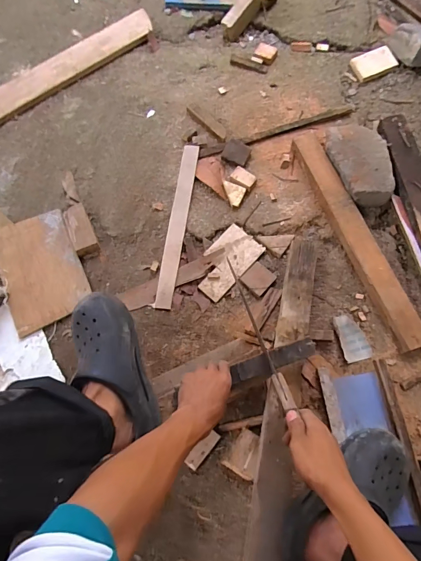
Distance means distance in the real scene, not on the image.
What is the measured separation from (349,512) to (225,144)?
2.675ft

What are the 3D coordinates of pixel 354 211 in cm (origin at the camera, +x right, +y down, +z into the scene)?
(33.0, -15.8, 82.3)

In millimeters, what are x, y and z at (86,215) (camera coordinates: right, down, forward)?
(-299, -156, 864)

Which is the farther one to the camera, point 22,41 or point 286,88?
point 22,41

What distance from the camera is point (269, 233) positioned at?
0.865 m

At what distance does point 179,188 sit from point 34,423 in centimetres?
63.3

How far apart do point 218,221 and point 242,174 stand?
132mm

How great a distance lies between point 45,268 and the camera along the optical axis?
0.818 m

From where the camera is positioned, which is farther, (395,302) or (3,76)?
(3,76)

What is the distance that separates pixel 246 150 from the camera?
0.918 m

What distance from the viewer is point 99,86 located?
40.49 inches

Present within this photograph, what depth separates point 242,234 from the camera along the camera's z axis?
2.813 ft

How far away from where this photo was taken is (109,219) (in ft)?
2.875

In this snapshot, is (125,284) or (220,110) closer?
(125,284)

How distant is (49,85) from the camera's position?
102.4 centimetres

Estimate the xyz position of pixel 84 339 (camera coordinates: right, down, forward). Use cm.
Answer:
(-21.4, 10.0, 61.1)

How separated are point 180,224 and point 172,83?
0.468 metres

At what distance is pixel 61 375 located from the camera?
0.768 metres

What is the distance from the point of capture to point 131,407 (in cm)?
56.1

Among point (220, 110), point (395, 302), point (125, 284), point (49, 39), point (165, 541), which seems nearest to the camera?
point (165, 541)

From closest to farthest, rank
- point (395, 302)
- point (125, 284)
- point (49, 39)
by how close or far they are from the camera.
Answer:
point (395, 302) → point (125, 284) → point (49, 39)

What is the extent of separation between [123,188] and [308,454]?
723mm

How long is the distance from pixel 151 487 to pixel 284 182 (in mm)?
754
